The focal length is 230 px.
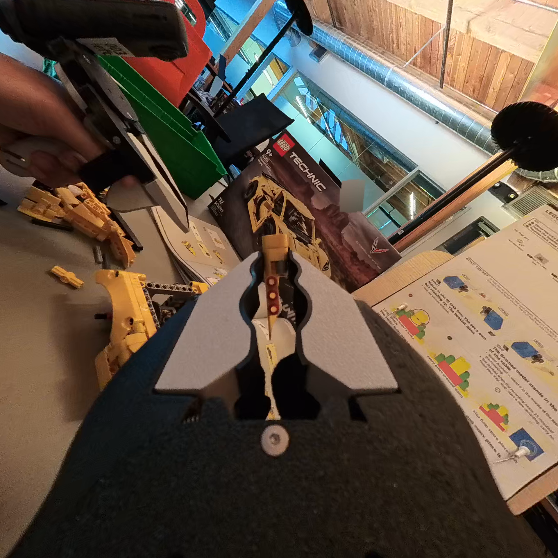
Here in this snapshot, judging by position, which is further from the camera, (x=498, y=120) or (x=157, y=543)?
(x=498, y=120)

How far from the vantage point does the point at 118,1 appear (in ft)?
0.57

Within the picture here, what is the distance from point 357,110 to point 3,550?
535.4cm

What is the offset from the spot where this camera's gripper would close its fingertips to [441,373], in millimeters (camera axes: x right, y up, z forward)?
(249, -159, 206)

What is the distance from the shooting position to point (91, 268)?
9.44 inches

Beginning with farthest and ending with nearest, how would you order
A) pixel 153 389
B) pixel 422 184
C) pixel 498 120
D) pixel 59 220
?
pixel 422 184
pixel 498 120
pixel 59 220
pixel 153 389

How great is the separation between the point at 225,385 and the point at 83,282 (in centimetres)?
22.3

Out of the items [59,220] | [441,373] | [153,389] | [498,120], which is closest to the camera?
[153,389]

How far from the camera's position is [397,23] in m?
3.44

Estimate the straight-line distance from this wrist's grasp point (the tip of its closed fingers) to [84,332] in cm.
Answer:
17.8

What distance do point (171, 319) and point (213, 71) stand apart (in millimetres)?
4211

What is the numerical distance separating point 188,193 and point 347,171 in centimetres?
450.2

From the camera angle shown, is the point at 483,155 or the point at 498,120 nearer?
the point at 498,120

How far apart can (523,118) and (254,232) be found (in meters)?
1.56

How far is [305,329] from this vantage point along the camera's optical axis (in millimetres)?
82

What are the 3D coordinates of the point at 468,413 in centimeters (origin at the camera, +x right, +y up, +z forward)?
(27.0, -19.2, 33.4)

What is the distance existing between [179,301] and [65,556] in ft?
0.80

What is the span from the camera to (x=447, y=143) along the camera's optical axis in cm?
340.3

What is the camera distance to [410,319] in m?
0.40

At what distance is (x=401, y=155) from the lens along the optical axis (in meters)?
3.84

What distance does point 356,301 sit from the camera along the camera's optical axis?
0.10 meters

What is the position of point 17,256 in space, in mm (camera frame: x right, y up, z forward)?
(-217, 18, 194)

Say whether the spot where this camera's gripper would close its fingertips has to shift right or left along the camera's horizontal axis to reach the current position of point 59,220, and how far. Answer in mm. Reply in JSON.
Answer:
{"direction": "left", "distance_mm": 230}

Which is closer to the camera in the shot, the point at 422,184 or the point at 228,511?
the point at 228,511

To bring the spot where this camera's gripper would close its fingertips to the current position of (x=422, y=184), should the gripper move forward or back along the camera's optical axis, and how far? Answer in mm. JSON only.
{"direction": "forward", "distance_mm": 3632}

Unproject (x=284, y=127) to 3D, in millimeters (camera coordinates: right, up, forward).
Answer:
(28, 800, 1235)

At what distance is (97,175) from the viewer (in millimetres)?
208
